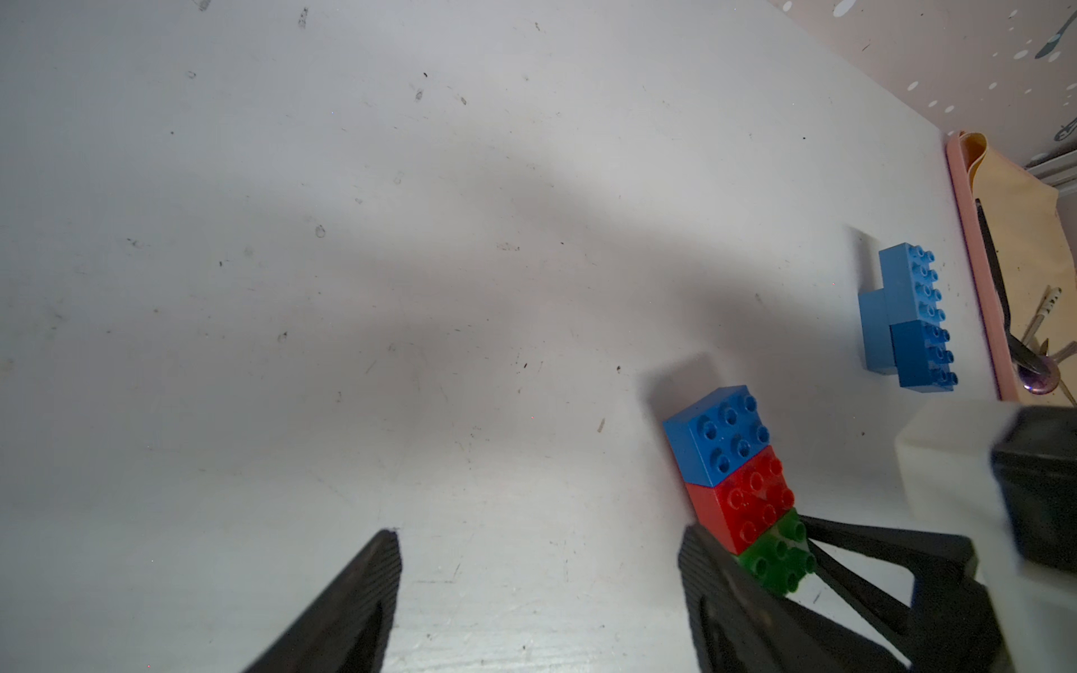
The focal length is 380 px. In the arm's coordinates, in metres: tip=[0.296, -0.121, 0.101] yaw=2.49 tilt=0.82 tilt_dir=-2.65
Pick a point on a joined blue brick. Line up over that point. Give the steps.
Joined blue brick: pixel (716, 433)
Spot straight below the gripper: (457, 493)
Error right in the picture ≈ 0.129 m
Error up in the picture ≈ 0.024 m
Picture right, in the arm's axes = (cos(yaw), sin(yaw)) = (cos(2.49), sin(2.49)) = (-0.795, 0.606)
Picture up, in the arm's axes = (-sin(yaw), cos(yaw)) = (-0.606, -0.795)
Move = error right · picture right + error up · picture up = 0.129 · (-0.795, 0.606) + 0.024 · (-0.606, -0.795) = (-0.117, 0.059) m
New position = tip + move = (0.296, -0.121) + (-0.117, 0.059) = (0.179, -0.062) m
Distance to move = √((-0.117)² + 0.059²) = 0.131 m
Already lined up (within 0.02 m)? 0.131 ≥ 0.02, so no
